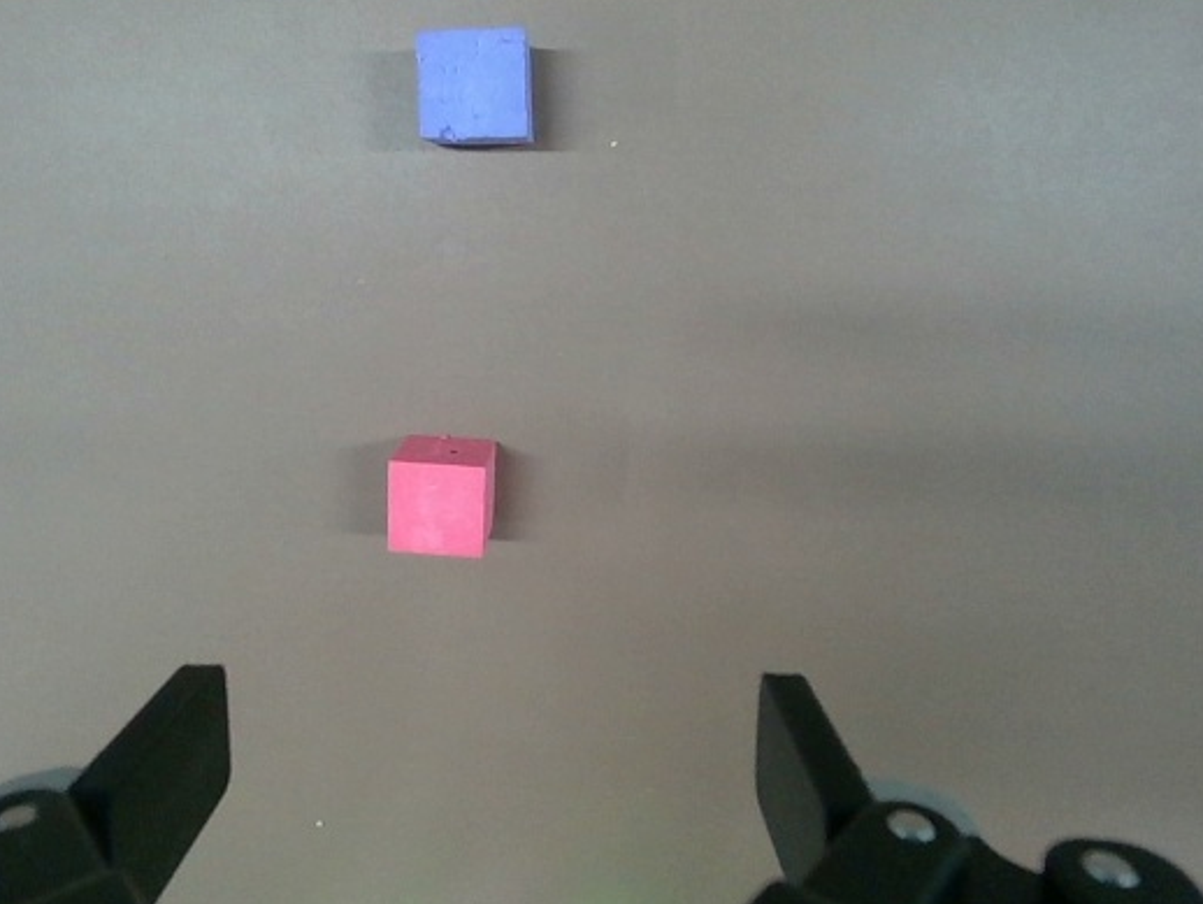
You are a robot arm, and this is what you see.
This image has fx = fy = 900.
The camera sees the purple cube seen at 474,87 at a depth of 20 inches.
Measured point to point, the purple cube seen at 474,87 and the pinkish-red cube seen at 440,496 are 9 inches apart.
